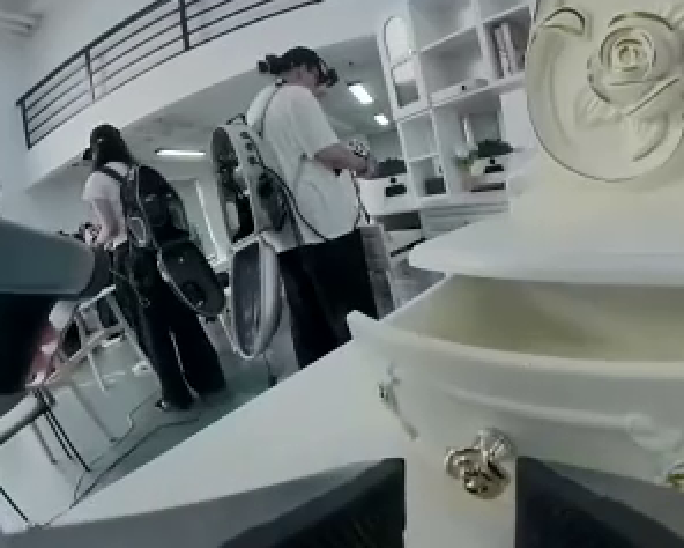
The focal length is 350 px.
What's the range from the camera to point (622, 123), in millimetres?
Around 172 millimetres
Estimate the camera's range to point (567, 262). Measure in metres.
Around 0.121 metres
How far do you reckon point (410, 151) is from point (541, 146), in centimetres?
Around 201.7 centimetres
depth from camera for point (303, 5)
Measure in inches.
Around 123.2 inches
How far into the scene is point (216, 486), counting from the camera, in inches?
Around 7.7 inches
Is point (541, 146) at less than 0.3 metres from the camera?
Yes
